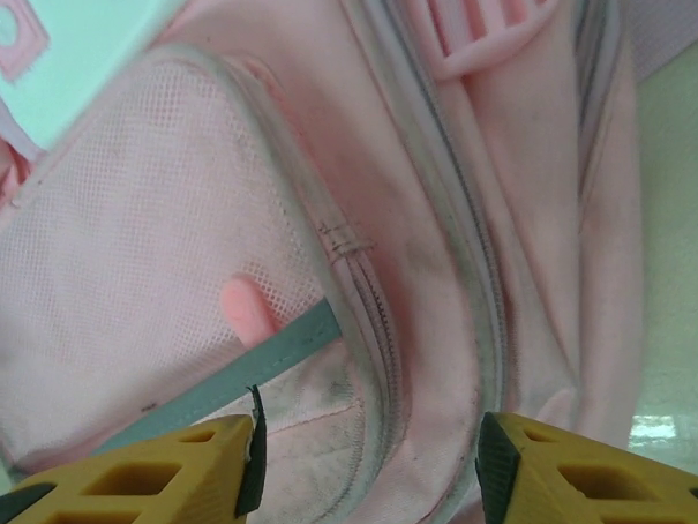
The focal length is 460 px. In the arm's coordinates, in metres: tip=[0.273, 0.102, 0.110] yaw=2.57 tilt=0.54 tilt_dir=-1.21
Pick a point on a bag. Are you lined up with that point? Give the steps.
Bag: pixel (358, 207)
Going straight down, the gripper lands at: (432, 369)
Error right in the image ≈ -0.021 m
Error up in the image ≈ 0.045 m
Image right, in the arm's axes = (cos(yaw), sin(yaw)) = (cos(2.57), sin(2.57)) = (-0.841, 0.541)
Image up, in the arm's axes = (-sin(yaw), cos(yaw)) = (-0.541, -0.841)
Move = error right × image right + error up × image up = -0.021 × (-0.841, 0.541) + 0.045 × (-0.541, -0.841) = (-0.007, -0.049) m
Goal = tip + move = (0.273, 0.102) + (-0.007, -0.049) = (0.266, 0.053) m
Distance to move = √((-0.007)² + (-0.049)²) = 0.049 m
Lined up (within 0.02 m)? 0.049 ≥ 0.02, so no
